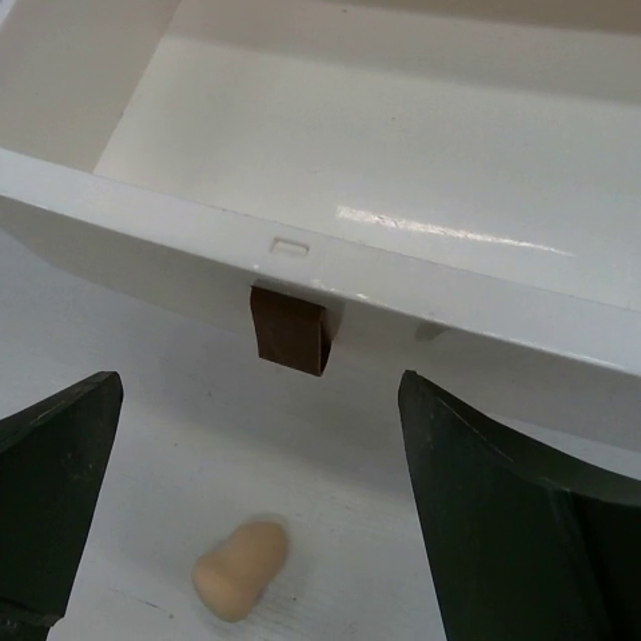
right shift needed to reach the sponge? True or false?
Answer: false
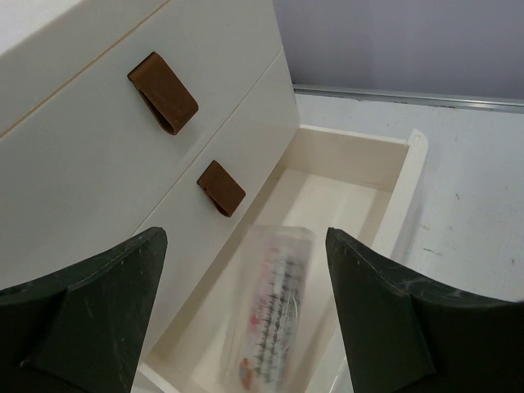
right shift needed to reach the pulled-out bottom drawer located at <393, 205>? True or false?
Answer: true
